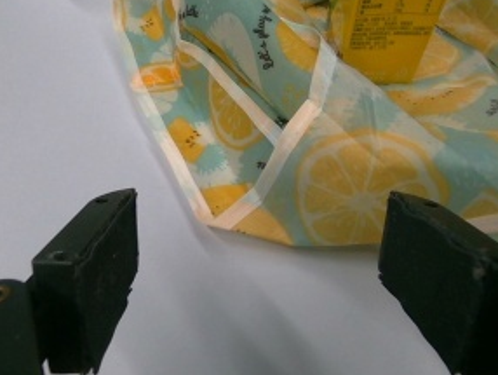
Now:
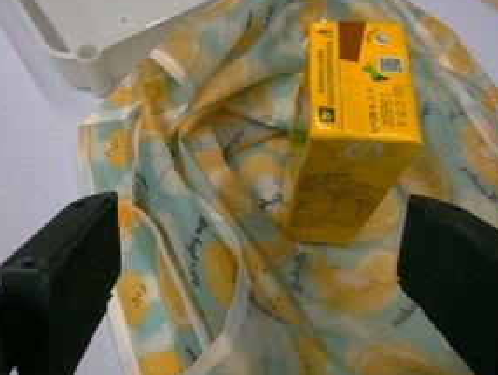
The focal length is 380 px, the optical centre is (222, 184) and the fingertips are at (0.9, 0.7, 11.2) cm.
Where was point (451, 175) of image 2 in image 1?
out of view
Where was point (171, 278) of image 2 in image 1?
[232, 101]
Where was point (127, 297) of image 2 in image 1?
[180, 139]
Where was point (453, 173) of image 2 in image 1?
out of view
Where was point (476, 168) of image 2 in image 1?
out of view
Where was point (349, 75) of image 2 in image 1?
out of view
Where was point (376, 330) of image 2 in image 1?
[470, 121]
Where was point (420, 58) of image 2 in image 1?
out of view
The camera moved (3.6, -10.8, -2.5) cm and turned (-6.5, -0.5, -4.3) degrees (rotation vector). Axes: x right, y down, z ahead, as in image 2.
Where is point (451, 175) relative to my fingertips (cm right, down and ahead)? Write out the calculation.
Match in image 1: out of view, so can't triangulate
Estimated depth ≈ 22.0 cm
Right of the camera ≈ 13.4 cm
Down from the camera ≈ -0.6 cm
Offset = (right, down, depth) - fingertips = (13.4, -0.6, 22.0) - (0.9, 0.7, 11.2) = (12.5, -1.3, 10.8) cm
If I closed now, would that point be between the fingertips? no
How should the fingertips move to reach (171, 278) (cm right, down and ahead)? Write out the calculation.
Match in image 1: (232, 101)
Lens distortion: small
With the camera's turn undone = (232, 101) rotated by (6.5, 0.5, 4.3) degrees = (244, 56)
Parallax in y = 56 - 278 = -222 px
Pixels from centre = 56 - 184 = -128 px
Depth = (focal length * move down - pixels from centre * move ahead) / parallax = (380 * (-10.8) - (-128) * (-2.5)) / (-222) = (-4104 - 320) / (-222) = -4424 / (-222) = 19.9 cm
Right of the camera = (x - centre x) * depth / focal length = (171 - 222) * 19.9 / 380 = -2.7 cm
Down from the camera = (y - centre y) * depth / focal length = (278 - 184) * 19.9 / 380 = 4.9 cm
Offset = (right, down, depth) - fingertips = (-2.7, 4.9, 19.9) - (0.9, 0.7, 11.2) = (-3.6, 4.2, 8.7) cm
If I closed now, would that point be between the fingertips? no
